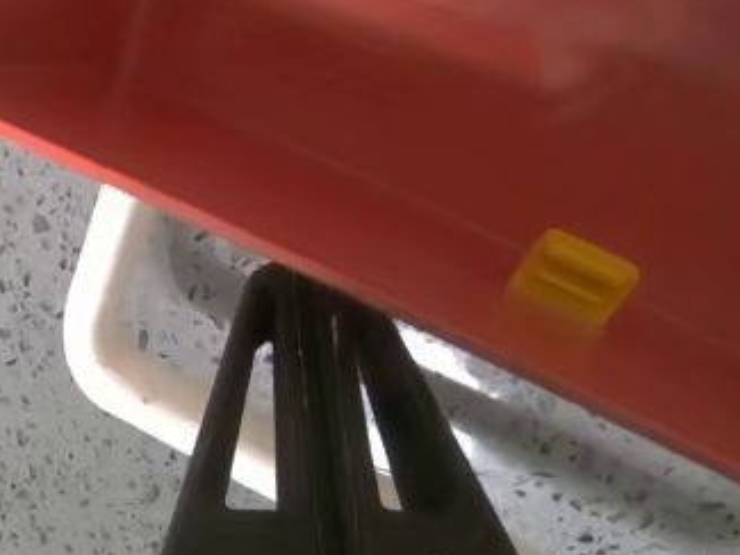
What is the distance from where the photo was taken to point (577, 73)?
144 millimetres

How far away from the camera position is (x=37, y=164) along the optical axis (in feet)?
0.553

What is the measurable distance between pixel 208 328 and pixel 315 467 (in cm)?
9.9

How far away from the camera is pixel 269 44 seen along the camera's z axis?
151 mm

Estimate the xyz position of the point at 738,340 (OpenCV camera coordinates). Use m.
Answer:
(0.067, 0.012, 0.149)

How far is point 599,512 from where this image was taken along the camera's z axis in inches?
6.72

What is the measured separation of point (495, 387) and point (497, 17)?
7.6cm

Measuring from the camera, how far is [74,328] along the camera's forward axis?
0.168 metres

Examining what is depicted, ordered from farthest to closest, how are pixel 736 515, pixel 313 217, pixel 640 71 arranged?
pixel 736 515 > pixel 640 71 > pixel 313 217

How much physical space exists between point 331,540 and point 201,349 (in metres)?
0.108

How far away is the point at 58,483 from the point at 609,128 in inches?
6.27

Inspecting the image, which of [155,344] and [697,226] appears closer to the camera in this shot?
[697,226]

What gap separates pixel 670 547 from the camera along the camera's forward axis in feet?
0.559

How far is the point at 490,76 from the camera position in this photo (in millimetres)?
146

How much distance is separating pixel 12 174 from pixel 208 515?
127 mm

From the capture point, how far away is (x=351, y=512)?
76mm

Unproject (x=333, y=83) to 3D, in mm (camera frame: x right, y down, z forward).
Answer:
(-8, -39, 152)

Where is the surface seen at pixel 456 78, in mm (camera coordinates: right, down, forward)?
(16, -38, 148)

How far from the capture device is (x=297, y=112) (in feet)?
0.503

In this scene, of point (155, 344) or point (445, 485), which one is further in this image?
point (155, 344)

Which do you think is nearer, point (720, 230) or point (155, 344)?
point (720, 230)

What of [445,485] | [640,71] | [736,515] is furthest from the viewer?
[736,515]

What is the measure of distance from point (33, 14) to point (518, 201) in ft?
0.316
